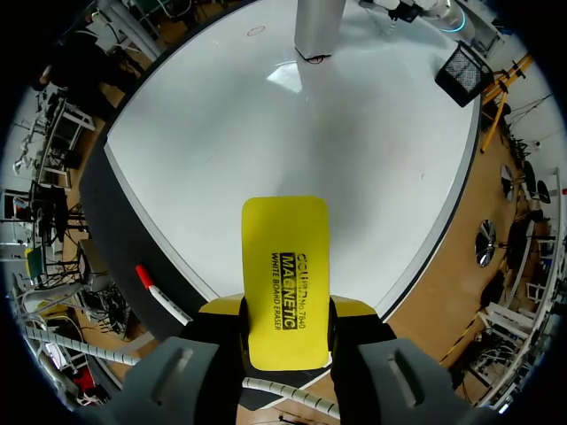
Input: How far away from the viewer does the yellow eraser at (x=286, y=227) sit?
(A) 30 millimetres
(B) 54 millimetres
(C) 96 millimetres
Output: (C) 96 millimetres
Input: open gripper how much for the yellow eraser at (x=286, y=227)?
(A) 44 millimetres
(B) 64 millimetres
Output: (A) 44 millimetres
